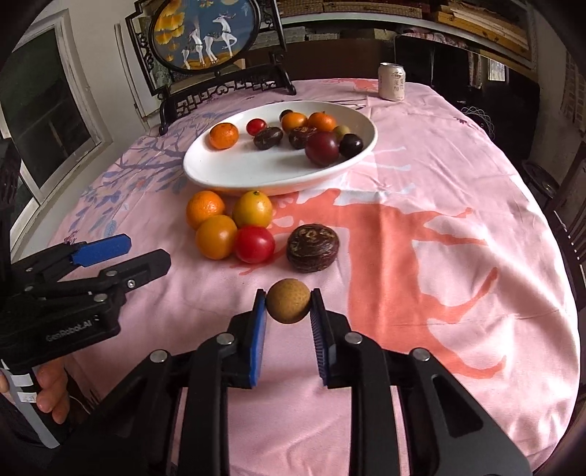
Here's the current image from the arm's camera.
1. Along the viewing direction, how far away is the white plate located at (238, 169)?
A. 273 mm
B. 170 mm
A
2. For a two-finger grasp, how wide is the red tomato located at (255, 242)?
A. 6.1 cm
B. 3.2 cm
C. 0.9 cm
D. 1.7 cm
B
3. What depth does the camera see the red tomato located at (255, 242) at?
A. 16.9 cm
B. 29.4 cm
A
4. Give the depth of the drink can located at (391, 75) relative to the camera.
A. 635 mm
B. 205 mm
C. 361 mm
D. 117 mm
C
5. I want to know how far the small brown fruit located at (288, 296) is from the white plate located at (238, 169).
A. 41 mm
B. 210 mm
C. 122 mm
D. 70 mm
B
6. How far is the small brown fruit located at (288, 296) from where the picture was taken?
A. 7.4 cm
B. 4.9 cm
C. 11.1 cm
C
